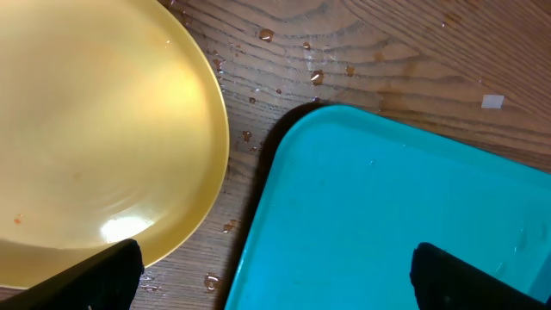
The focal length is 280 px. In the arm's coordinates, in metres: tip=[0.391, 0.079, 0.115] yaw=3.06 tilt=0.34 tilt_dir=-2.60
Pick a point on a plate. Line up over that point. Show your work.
Plate: pixel (114, 119)
Where the gripper would land: (230, 160)
Gap right in the image ≈ -0.073 m
Gap up in the image ≈ 0.034 m
Image right, in the arm's axes = (cos(yaw), sin(yaw)) = (cos(3.06), sin(3.06)) = (-0.997, 0.082)
Image up, in the arm's axes = (-sin(yaw), cos(yaw)) = (-0.082, -0.997)
Move = gap right × image right + gap up × image up = -0.073 × (-0.997, 0.082) + 0.034 × (-0.082, -0.997) = (0.070, -0.040) m
Target = tip + move = (0.391, 0.079) + (0.070, -0.040) = (0.461, 0.039) m
Distance to move = √(0.070² + (-0.040)²) = 0.081 m
Lined up before the move (within 0.02 m)? 0.081 ≥ 0.02, so no
